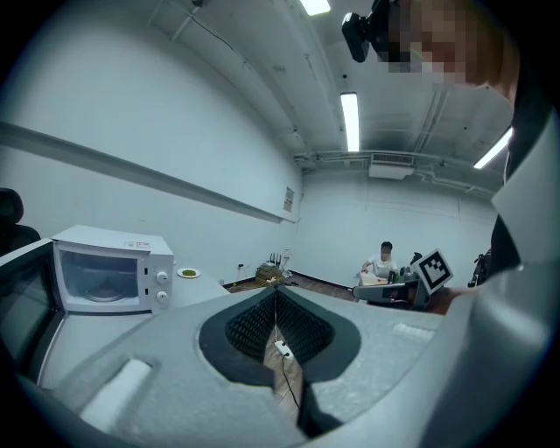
[request] What depth would a depth sensor at the camera report for the surface at 377,157 (feet)? Number only.
[reply] 7.1
[request] Let me check the distance from the surface at 303,152 to the surface at 377,157. Report lengths in feet. Number only.
[reply] 5.4
[request] Please verify whether the lens is less than 20 feet from the surface at 303,152. Yes or no?
[reply] Yes
[request] Work out how far the surface at 266,101 is from the camera's viewpoint. Report lengths in feet. Number only.
[reply] 5.6
